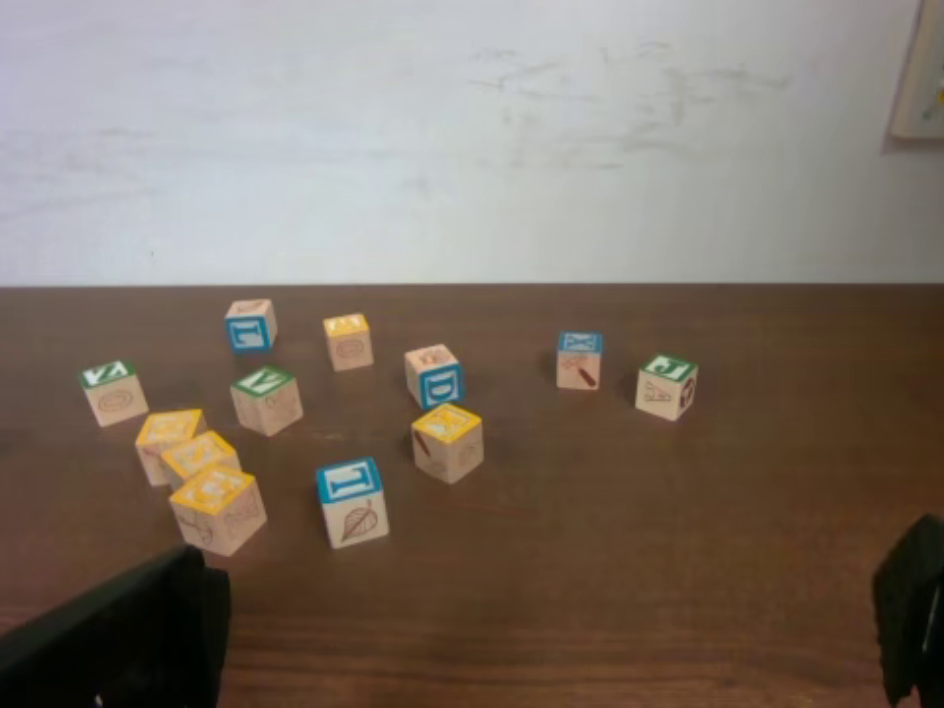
**Question:** open gripper how much for the block located at (217, 502) (mm)?
**Answer:** Something like 45 mm.

**Question:** Camera distance of the block located at (217, 502) (mm)?
**Answer:** Roughly 314 mm from the viewpoint.

**Question:** How wide should I open the fingers to get around the blue-edged cube located at (250, 313) (mm)?
**Answer:** That'd be about 36 mm.

**Question:** What's the as-the-crow-flies distance from the blue-edged cube located at (250, 313) to the block located at (217, 502) (mm)?
**Answer:** They're about 219 mm apart.

